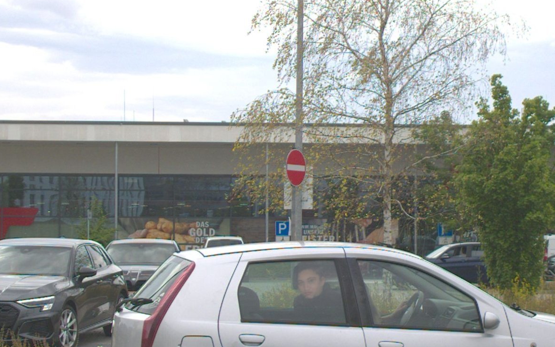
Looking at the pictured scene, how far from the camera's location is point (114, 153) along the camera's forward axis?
72570 mm

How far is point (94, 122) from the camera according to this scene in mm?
68039

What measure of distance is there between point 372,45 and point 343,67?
1.22m

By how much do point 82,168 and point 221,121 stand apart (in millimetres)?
7726

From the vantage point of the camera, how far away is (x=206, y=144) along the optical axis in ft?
239

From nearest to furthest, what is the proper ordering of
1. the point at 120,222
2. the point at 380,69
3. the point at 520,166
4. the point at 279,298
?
the point at 279,298, the point at 380,69, the point at 520,166, the point at 120,222

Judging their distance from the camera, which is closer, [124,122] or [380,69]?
[380,69]

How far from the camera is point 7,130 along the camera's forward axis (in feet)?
222

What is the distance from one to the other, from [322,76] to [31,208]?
4606 centimetres

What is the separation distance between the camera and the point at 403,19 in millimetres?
28399

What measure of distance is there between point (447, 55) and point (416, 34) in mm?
835

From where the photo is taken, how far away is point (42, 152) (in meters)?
72.3

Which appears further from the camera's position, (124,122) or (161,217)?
(161,217)

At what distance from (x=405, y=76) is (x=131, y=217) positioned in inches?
1793

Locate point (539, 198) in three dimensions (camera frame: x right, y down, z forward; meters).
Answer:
(5.17, 0.49, 32.03)

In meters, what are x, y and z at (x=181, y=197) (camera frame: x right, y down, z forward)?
(-4.31, 1.09, 72.76)

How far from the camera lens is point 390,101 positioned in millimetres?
26454

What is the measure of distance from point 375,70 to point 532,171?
735cm

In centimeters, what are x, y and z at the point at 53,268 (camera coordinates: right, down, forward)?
(-327, 138, 2355)

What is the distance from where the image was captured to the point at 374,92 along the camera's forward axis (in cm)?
2701

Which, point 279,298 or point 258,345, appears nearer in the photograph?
point 258,345

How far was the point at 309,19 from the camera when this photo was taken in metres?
28.5

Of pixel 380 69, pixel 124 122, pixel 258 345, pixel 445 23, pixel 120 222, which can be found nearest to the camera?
pixel 258 345
